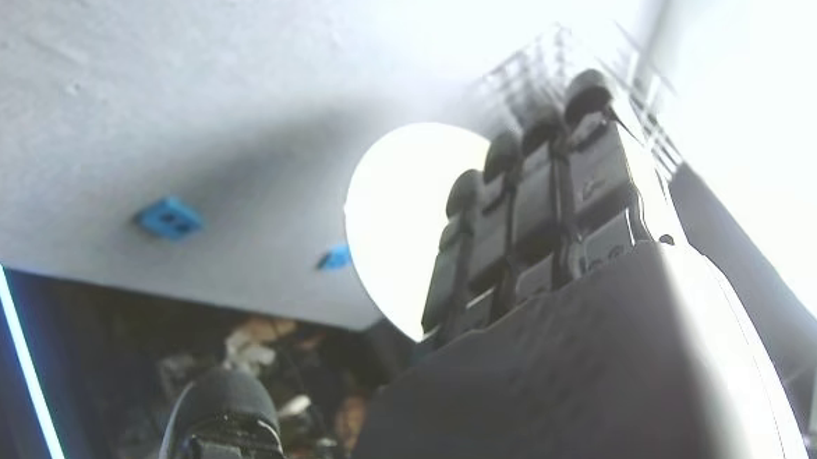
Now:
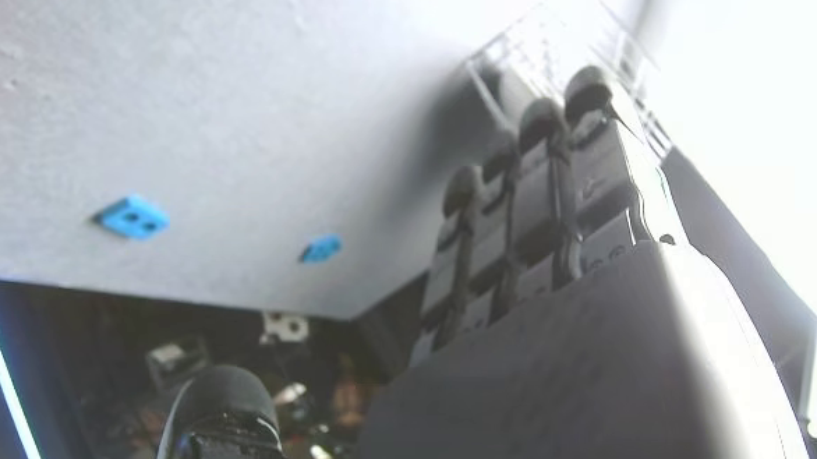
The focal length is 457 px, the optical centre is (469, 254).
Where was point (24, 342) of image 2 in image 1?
[49, 342]
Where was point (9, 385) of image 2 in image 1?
[34, 382]
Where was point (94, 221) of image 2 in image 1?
[133, 220]
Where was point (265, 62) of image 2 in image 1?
[302, 73]
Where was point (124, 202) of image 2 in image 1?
[163, 203]
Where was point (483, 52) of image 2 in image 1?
[502, 68]
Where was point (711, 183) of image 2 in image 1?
[721, 198]
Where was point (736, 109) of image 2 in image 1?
[745, 126]
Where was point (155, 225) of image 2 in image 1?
[188, 226]
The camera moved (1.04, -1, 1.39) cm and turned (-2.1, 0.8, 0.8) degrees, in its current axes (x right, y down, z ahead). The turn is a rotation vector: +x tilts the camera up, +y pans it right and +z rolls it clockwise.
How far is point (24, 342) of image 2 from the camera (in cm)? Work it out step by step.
Same point in image 1: (49, 342)
Lens distortion: too large to triangulate
Depth by eye ≈ 51.7 cm
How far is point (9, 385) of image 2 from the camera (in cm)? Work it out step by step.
Same point in image 1: (34, 382)
Lens distortion: too large to triangulate
Depth by eye ≈ 47.2 cm
